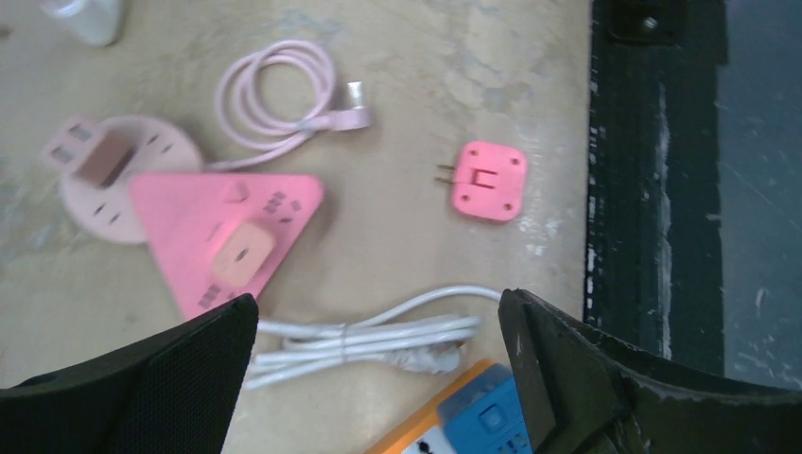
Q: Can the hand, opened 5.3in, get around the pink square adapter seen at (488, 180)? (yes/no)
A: yes
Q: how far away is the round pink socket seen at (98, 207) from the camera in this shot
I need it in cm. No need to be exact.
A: 31cm
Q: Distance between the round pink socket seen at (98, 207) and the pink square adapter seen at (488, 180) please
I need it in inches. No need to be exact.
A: 12in
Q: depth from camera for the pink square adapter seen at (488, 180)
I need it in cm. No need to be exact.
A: 34cm
